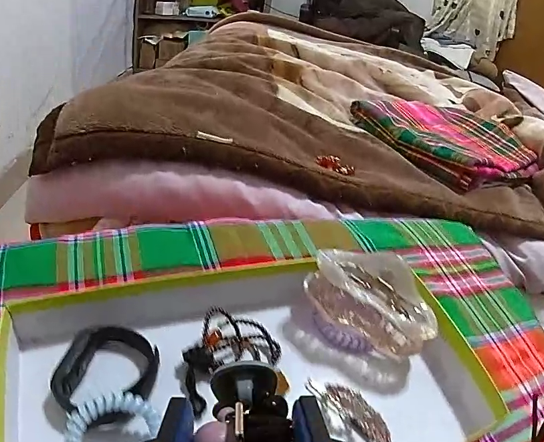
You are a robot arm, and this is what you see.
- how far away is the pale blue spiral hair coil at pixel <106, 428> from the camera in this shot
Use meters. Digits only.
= 0.184
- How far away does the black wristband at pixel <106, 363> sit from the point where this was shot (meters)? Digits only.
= 0.219
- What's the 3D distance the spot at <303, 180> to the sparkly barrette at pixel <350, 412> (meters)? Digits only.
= 0.299
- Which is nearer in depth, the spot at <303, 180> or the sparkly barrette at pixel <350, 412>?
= sparkly barrette at pixel <350, 412>
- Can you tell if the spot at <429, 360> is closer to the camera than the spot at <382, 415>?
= No
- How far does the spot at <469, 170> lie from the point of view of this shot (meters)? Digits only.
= 0.607
